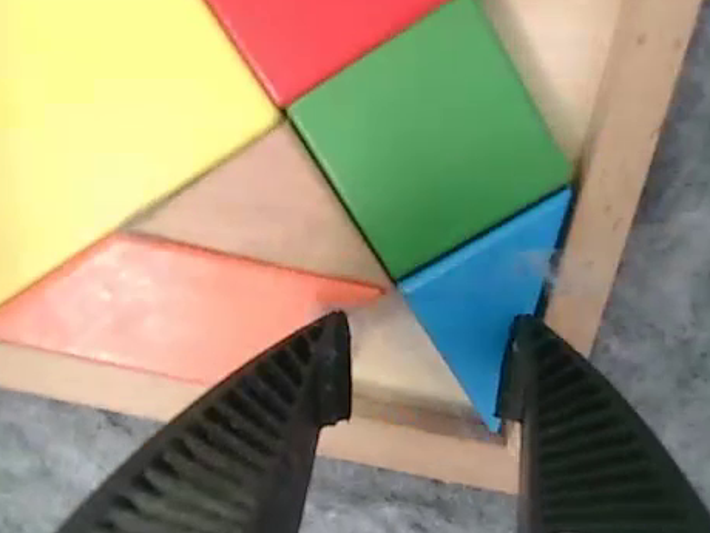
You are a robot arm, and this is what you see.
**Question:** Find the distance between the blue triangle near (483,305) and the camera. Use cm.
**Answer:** 13 cm

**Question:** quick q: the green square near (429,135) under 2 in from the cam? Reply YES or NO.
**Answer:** NO

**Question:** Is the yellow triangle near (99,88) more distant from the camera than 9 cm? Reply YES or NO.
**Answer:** YES

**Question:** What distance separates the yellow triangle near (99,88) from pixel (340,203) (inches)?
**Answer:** 2 in

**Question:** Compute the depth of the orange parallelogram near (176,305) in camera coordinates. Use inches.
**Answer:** 6 in

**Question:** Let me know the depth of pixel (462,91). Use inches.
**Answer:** 5 in

